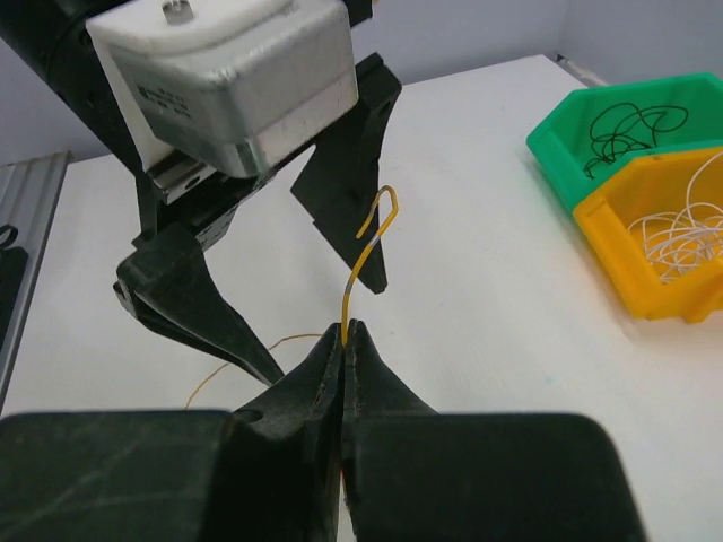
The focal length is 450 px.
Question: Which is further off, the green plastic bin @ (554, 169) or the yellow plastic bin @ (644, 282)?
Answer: The green plastic bin.

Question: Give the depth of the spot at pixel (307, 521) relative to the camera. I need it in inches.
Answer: ~2.5 inches.

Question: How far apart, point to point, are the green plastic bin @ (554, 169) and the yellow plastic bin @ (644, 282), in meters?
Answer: ~0.155 meters.

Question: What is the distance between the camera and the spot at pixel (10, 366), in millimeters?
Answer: ~385 millimeters.

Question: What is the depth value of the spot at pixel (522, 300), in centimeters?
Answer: ~38.1 centimeters.

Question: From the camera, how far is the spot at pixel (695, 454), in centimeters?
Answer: ~28.9 centimeters.

